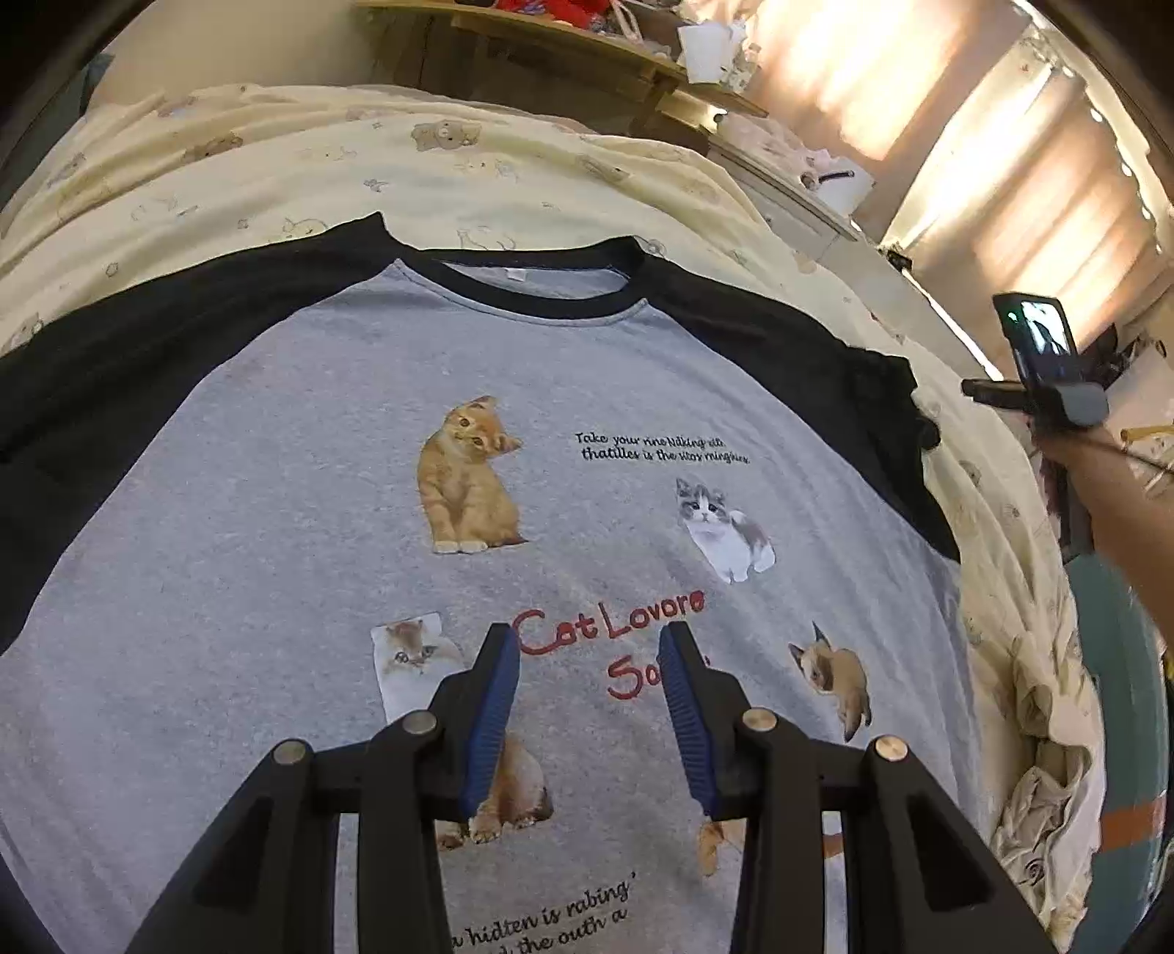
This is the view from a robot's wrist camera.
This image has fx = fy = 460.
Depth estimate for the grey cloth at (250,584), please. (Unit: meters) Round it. 0.12 meters
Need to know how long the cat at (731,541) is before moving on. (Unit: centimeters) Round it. 5 centimeters
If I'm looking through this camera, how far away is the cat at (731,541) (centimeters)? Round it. 22 centimeters
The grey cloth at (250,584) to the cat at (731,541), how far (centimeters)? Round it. 21 centimeters
